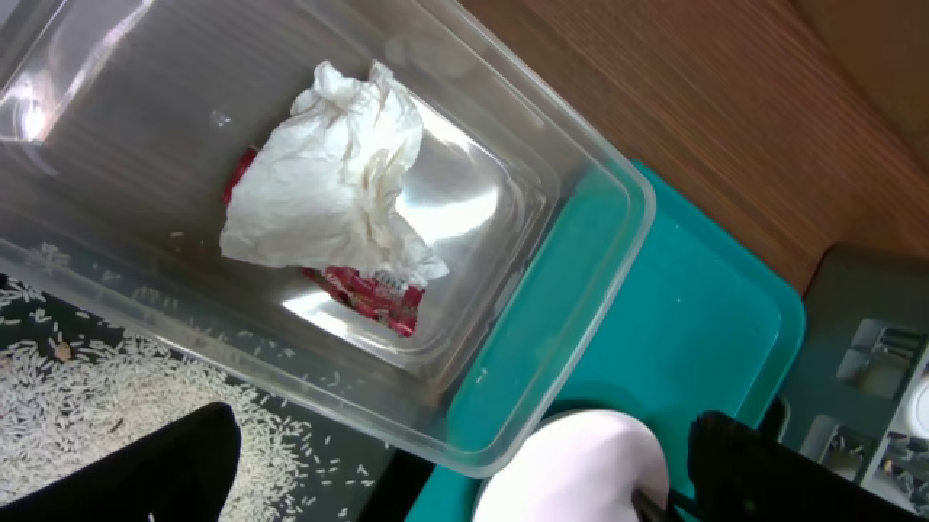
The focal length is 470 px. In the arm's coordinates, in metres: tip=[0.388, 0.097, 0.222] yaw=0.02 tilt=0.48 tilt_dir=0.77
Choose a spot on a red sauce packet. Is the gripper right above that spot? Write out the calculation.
Red sauce packet: pixel (379, 296)
Where the gripper would land: (349, 279)
Error right in the image ≈ 0.017 m
Error up in the image ≈ -0.011 m
Image right, in the arm's axes = (cos(yaw), sin(yaw)) = (cos(0.02), sin(0.02)) = (1.000, 0.020)
Image up, in the arm's axes = (-sin(yaw), cos(yaw)) = (-0.020, 1.000)
Move = error right × image right + error up × image up = 0.017 × (1.000, 0.020) + (-0.011) × (-0.020, 1.000) = (0.017, -0.011) m
Target = tip + move = (0.388, 0.097) + (0.017, -0.011) = (0.405, 0.086) m
Distance to move = √(0.017² + (-0.011)²) = 0.02025 m
Lined up (within 0.02 m)? 0.02025 ≥ 0.02, so no
